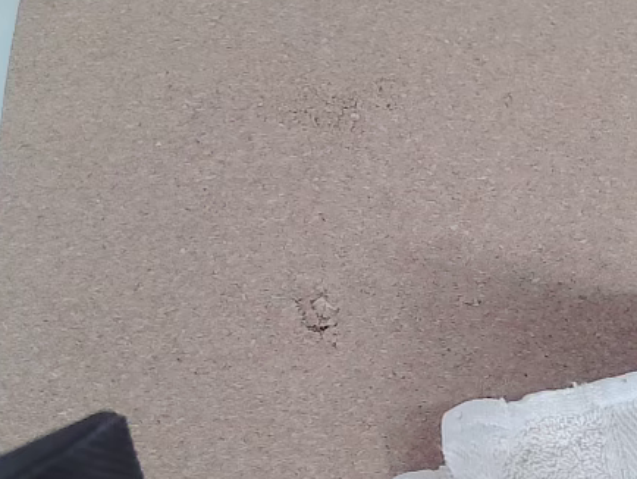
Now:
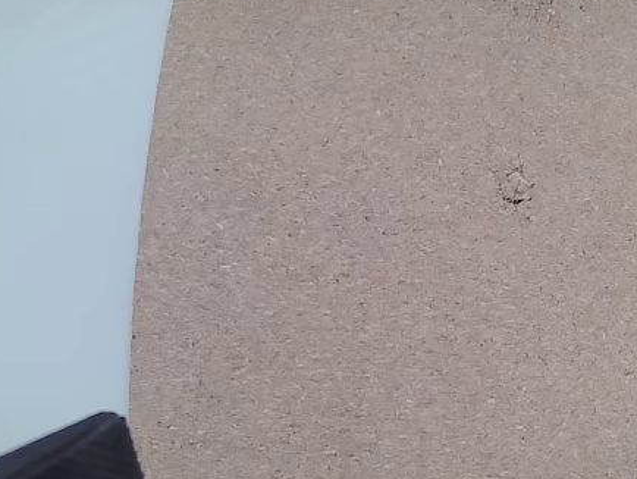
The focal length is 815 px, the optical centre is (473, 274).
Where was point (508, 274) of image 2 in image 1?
[317, 403]
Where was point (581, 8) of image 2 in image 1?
[389, 106]
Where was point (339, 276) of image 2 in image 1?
[160, 418]
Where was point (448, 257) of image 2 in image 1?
[257, 392]
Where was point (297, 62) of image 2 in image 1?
[106, 205]
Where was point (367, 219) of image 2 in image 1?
[180, 361]
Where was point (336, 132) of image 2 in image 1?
[146, 276]
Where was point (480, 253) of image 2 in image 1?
[288, 385]
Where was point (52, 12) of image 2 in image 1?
out of view
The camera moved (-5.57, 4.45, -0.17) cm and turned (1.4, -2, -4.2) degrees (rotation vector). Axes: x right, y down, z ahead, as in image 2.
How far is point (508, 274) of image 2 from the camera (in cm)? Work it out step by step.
Match in image 1: (317, 403)
Lens distortion: small
Without the rotation = (317, 403) rotated by (-1.4, 2, 4.2) degrees = (336, 412)
Shift in x = 336 - 508 = -172 px
Pixels from centre = 336 - 473 = -137 px
Depth = (focal length * move right - pixels from centre * move ahead) / shift = (815 * (-5.57) - (-137) * (-0.17)) / (-172) = (-4539.55 - 23.29) / (-172) = -4562.84 / (-172) = 26.5 cm
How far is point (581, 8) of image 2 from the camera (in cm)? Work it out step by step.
Match in image 1: (389, 106)
Lens distortion: too large to triangulate
Estimated depth ≈ 28.4 cm
